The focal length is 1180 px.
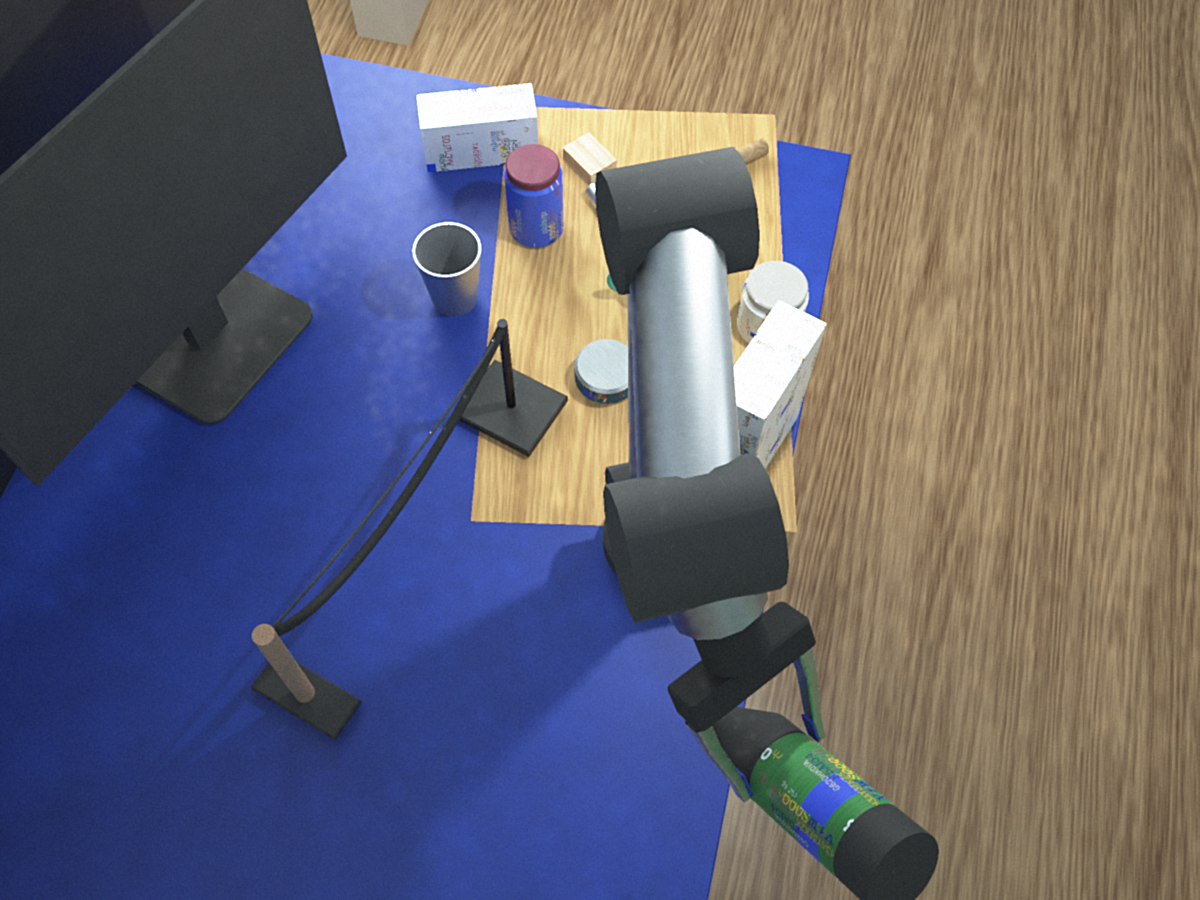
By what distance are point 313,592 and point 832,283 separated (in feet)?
4.682

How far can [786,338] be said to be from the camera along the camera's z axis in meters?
1.348

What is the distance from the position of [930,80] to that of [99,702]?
7.370 ft

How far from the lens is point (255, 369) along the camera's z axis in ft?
5.143

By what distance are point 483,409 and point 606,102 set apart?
1393mm

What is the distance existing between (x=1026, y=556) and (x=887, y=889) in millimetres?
1373

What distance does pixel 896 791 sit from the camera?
196.9 cm

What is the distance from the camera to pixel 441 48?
2.778 m

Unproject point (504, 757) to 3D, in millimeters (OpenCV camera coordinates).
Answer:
(-108, 348, 1337)

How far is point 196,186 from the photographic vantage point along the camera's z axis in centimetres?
139.4

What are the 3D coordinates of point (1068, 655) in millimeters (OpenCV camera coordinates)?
(827, 363, 2085)

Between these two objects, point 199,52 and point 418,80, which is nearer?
point 199,52

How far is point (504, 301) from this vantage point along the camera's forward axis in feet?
5.366

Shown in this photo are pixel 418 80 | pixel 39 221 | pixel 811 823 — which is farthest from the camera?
pixel 418 80

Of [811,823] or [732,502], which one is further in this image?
[811,823]

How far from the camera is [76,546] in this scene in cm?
145.5

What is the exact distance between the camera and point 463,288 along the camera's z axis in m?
1.561
